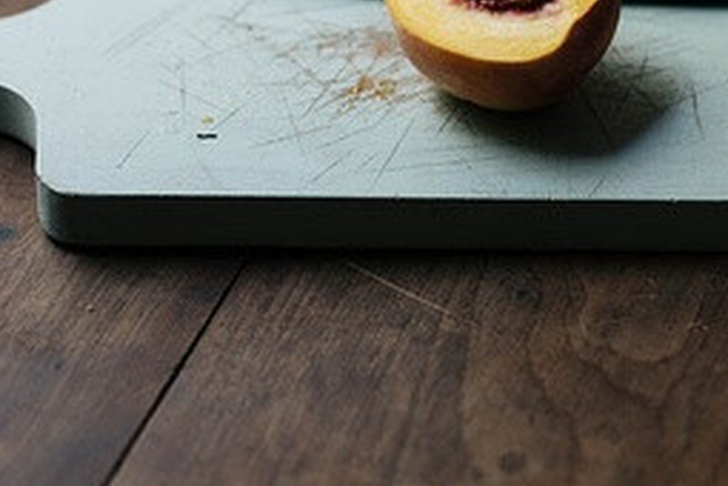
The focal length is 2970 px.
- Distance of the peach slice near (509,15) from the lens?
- 89.4 cm
